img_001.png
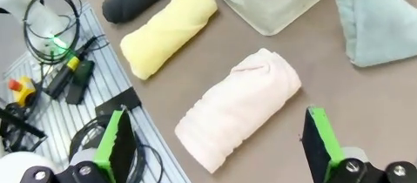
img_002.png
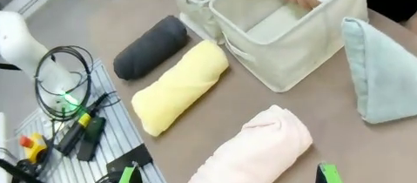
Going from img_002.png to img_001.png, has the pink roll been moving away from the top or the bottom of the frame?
The bottom

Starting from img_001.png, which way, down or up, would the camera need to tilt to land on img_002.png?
Up

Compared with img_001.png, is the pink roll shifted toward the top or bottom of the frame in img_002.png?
Bottom

